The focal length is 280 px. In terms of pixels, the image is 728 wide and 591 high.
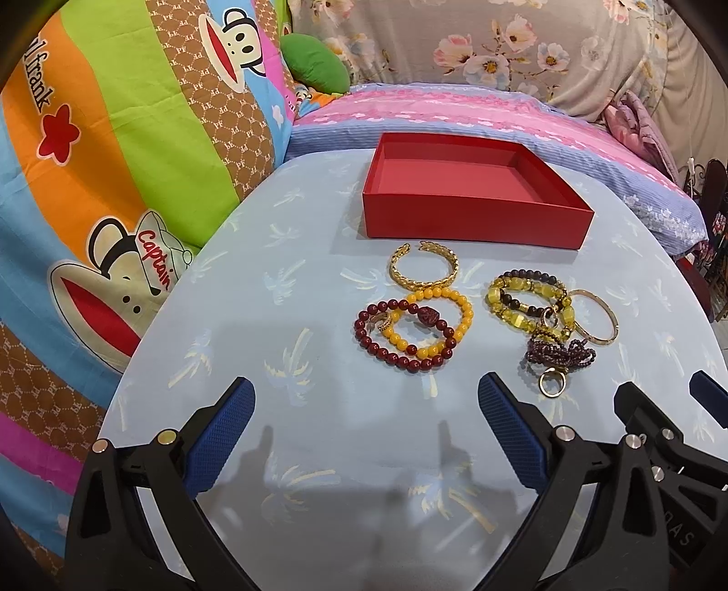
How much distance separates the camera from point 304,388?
17.3 centimetres

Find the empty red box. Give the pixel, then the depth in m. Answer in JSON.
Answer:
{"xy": [472, 223], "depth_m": 0.247}

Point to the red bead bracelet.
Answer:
(400,349)

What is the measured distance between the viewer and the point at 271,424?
0.156 m

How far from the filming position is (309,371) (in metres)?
0.182

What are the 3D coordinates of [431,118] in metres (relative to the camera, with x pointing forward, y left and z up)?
(0.534, -0.153, 0.403)

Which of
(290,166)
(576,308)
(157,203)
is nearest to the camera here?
(576,308)

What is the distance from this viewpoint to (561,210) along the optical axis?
0.707 feet

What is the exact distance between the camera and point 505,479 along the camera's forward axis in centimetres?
11.9

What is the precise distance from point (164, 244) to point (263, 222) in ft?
0.459

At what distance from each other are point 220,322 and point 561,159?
2.220 feet

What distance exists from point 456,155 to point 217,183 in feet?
1.237

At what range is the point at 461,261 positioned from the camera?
24.4 centimetres

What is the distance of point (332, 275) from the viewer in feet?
0.805

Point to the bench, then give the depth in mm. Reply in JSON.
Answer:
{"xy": [281, 408], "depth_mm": 164}

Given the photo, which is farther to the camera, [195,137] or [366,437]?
[195,137]

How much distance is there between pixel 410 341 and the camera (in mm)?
193

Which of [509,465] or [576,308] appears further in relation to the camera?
[576,308]

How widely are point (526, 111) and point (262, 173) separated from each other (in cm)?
96.9

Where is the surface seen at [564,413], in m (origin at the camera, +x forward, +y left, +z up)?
(0.138, -0.133, -0.078)
